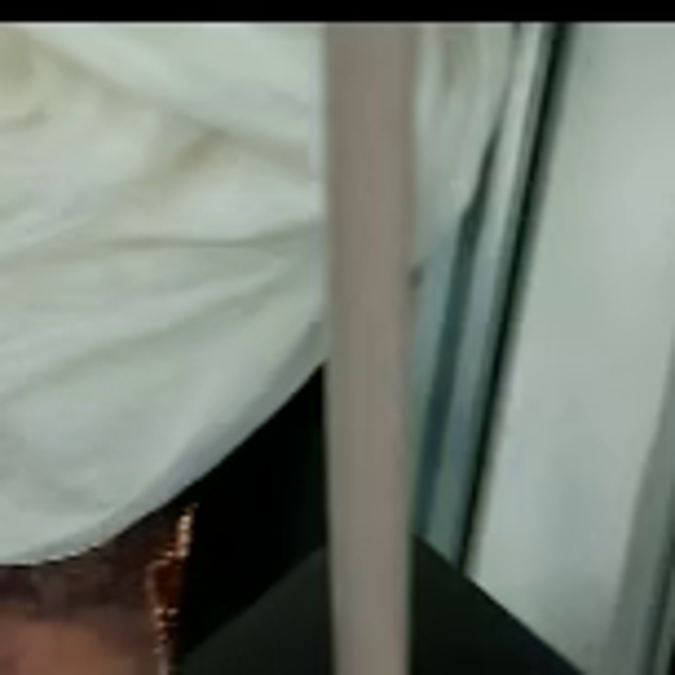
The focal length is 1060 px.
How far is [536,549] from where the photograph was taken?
399 millimetres

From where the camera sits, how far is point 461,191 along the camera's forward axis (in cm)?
34.1

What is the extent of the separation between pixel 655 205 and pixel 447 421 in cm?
10.9

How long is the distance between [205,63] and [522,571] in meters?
0.220

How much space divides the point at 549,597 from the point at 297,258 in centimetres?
17.5

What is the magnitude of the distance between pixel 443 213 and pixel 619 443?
0.403ft

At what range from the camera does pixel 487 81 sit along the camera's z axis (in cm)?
34.0

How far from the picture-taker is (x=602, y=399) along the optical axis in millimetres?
395

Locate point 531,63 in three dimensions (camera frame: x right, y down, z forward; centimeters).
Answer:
(6.7, -9.5, 37.3)

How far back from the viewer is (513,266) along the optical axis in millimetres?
388

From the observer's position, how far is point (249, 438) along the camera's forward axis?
374 mm

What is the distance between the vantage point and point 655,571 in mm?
403

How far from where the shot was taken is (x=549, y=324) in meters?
0.390

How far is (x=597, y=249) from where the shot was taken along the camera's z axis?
0.389m

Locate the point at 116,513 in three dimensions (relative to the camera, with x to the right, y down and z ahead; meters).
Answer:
(-0.068, 0.055, 0.327)

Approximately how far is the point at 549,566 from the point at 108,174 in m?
0.220

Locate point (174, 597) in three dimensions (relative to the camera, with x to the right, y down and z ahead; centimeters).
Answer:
(-5.9, 9.5, 38.1)

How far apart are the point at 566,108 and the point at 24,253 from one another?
0.197 meters
